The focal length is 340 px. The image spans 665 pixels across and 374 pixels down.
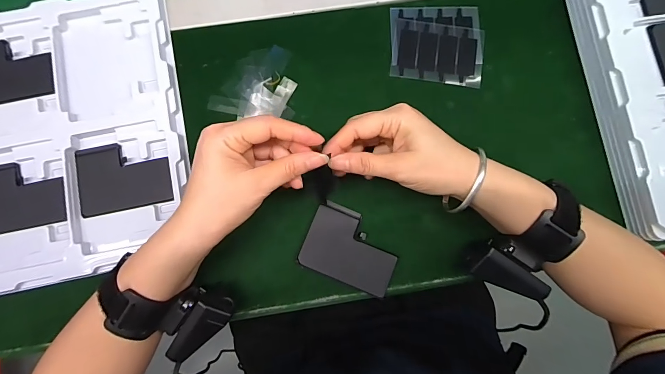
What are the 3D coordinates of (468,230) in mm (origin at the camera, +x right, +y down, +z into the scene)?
(129, 41, 319)

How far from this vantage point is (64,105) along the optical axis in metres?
0.333

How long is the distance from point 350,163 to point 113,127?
238mm

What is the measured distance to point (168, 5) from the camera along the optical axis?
14.26 inches

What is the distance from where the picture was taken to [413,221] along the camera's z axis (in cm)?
33.3

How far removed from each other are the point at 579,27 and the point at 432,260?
0.290 metres

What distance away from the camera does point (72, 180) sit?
1.059ft

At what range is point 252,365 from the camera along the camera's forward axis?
543 millimetres

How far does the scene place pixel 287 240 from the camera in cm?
31.7

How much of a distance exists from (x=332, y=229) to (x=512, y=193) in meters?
0.157

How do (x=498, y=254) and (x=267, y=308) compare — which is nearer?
(x=498, y=254)

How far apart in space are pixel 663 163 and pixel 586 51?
0.429 feet

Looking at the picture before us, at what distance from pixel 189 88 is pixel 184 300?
210 millimetres

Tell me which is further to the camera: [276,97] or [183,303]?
[276,97]

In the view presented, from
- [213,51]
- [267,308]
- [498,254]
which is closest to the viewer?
[498,254]

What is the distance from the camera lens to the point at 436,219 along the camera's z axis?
330mm

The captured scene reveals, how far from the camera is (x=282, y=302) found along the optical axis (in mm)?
319

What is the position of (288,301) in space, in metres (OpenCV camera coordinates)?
(-0.042, 0.109, 0.319)

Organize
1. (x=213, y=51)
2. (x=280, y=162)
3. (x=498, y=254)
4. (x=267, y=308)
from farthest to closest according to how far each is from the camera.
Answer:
(x=213, y=51)
(x=267, y=308)
(x=498, y=254)
(x=280, y=162)

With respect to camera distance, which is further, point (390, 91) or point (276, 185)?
point (390, 91)

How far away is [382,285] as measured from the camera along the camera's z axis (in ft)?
1.035

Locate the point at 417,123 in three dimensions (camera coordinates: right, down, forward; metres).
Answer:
(0.065, -0.049, 0.258)

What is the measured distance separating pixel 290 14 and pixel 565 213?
1.050 feet
